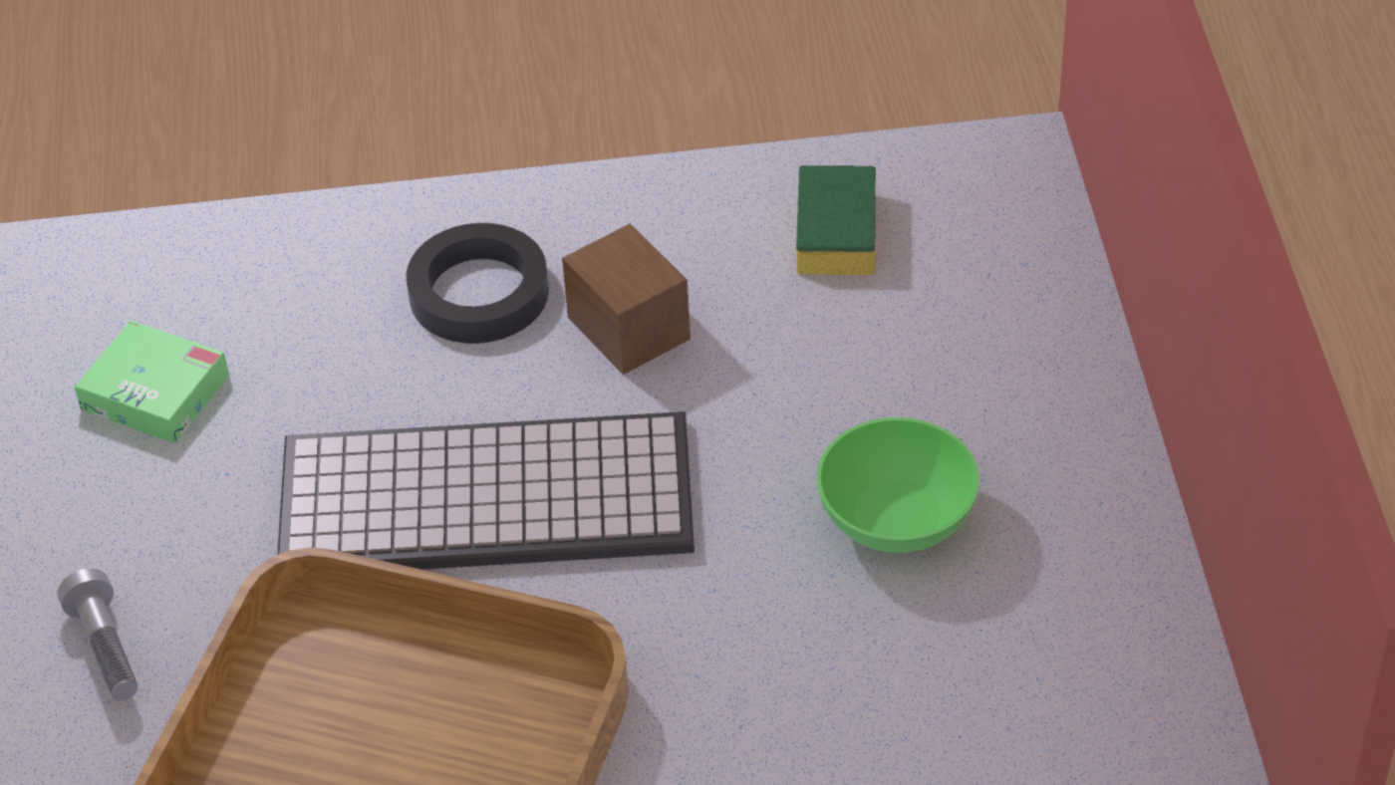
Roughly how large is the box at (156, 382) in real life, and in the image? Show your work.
Actual size ≈ 9.3 cm
Edge pixels: (95, 360), (208, 401)
Apparent size = √((208 - 95)² + (401 - 360)²) = 120 px
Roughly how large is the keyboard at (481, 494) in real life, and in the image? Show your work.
Actual size ≈ 30.1 cm
Edge pixels: (280, 506), (690, 482)
Apparent size = √((690 - 280)² + (506 - 482)²) = 411 px
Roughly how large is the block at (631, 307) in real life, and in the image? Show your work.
Actual size ≈ 10.1 cm
Edge pixels: (596, 240), (658, 356)
Apparent size = √((658 - 596)² + (356 - 240)²) = 132 px
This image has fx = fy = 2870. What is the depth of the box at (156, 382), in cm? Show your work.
Distance = focal length × actual size / apparent size = 2870 × 9.3 / 120 = 222.4 cm
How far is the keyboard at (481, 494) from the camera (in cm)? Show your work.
Distance = focal length × actual size / apparent size = 2870 × 30.1 / 411 = 210.2 cm
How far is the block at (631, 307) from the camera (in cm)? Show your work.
Distance = focal length × actual size / apparent size = 2870 × 10.1 / 132 = 219.6 cm
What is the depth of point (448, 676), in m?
2.001
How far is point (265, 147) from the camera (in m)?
3.282
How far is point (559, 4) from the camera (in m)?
3.438
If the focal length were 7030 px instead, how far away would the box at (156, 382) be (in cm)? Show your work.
Distance = focal length × actual size / apparent size = 7030 × 9.3 / 120 = 544.8 cm
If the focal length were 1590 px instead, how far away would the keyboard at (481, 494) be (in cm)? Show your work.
Distance = focal length × actual size / apparent size = 1590 × 30.1 / 411 = 116.4 cm
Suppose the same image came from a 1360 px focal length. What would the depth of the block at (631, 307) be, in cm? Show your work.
Distance = focal length × actual size / apparent size = 1360 × 10.1 / 132 = 104.1 cm
